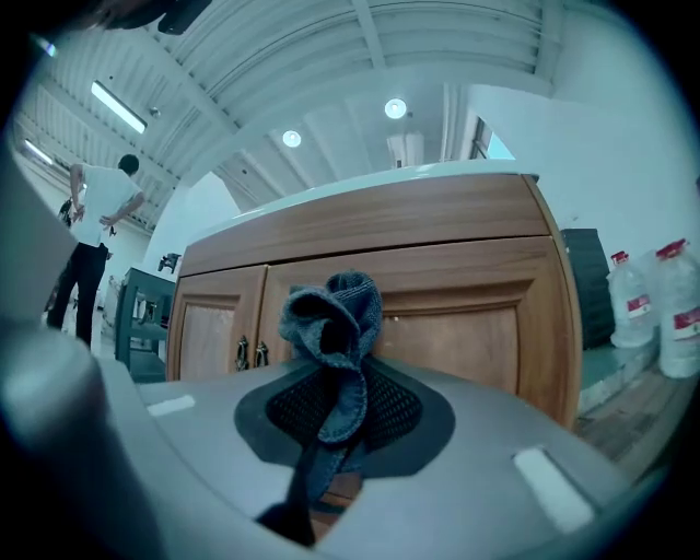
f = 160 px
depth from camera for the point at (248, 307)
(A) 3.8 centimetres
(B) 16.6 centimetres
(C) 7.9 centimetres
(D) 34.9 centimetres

(B)

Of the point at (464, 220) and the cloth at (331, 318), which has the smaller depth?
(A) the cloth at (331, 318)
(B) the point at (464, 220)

(A)

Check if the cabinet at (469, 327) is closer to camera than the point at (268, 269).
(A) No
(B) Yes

(B)

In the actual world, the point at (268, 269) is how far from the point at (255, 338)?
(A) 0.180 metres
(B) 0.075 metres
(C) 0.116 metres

(B)

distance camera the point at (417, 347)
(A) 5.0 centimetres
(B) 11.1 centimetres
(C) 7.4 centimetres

(B)

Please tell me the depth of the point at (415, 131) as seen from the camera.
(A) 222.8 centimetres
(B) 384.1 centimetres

(B)

